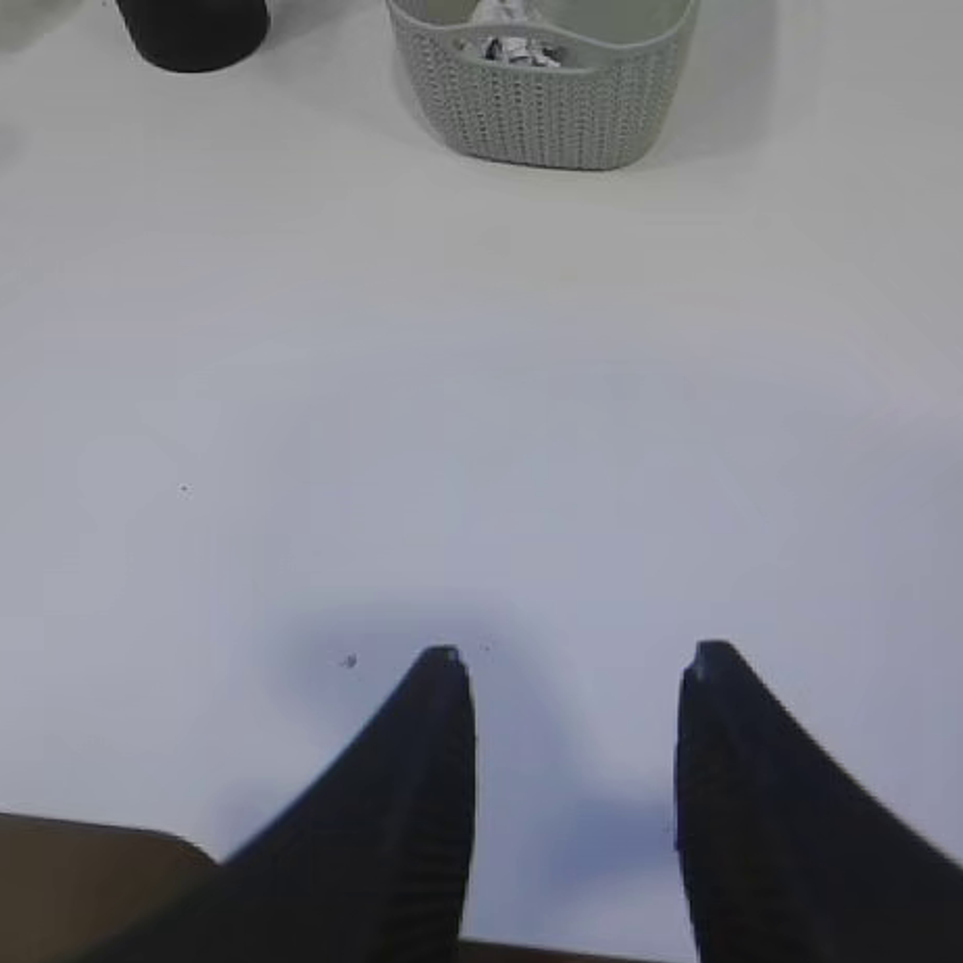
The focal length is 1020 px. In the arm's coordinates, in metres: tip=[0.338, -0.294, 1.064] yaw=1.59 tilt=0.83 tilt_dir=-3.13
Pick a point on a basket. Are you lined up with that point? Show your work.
Basket: pixel (593, 113)
Spot straight below the gripper: (558, 832)
Gap right in the image ≈ 0.020 m
Gap up in the image ≈ 0.333 m
Image right, in the arm's axes = (cos(yaw), sin(yaw)) = (cos(1.59), sin(1.59)) = (-0.019, 1.000)
Image up, in the arm's axes = (-sin(yaw), cos(yaw)) = (-1.000, -0.019)
Move = gap right × image right + gap up × image up = 0.020 × (-0.019, 1.000) + 0.333 × (-1.000, -0.019) = (-0.333, 0.014) m
Target = tip + move = (0.338, -0.294) + (-0.333, 0.014) = (0.005, -0.280) m
Length of the move = √((-0.333)² + 0.014²) = 0.333 m
Lined up (within 0.02 m)? 0.333 ≥ 0.02, so no
